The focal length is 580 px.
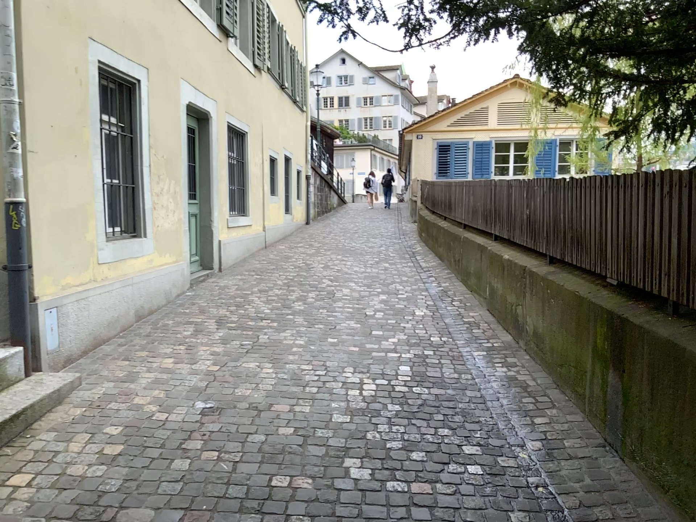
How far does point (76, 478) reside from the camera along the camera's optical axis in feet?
8.50

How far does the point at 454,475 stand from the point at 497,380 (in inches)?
54.3

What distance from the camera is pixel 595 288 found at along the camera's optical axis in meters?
3.33

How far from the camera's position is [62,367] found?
155 inches

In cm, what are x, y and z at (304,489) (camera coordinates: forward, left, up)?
(259, 17, -102)

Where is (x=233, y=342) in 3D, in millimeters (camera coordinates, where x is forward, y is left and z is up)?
(4754, 890, -667)

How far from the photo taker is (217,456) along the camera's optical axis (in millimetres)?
2854

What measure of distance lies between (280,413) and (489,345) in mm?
2170

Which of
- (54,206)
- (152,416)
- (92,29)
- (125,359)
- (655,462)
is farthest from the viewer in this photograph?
(92,29)

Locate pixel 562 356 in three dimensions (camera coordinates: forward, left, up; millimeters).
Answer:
(3719, -1416, -609)

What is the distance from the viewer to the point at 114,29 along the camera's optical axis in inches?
195

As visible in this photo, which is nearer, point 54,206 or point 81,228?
point 54,206

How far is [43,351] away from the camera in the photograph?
3766mm

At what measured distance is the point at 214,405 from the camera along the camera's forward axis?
11.4ft

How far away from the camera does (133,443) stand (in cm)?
295

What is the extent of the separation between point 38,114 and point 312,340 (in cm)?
262

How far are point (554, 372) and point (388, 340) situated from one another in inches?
57.2

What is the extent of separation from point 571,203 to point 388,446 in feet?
6.48

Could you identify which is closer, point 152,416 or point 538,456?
point 538,456

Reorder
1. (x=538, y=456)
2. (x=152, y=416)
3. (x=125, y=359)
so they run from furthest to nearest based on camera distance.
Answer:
1. (x=125, y=359)
2. (x=152, y=416)
3. (x=538, y=456)

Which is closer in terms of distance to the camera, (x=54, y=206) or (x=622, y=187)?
(x=622, y=187)

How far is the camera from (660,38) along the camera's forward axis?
2.90 m

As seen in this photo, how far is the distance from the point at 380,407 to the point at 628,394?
138 cm
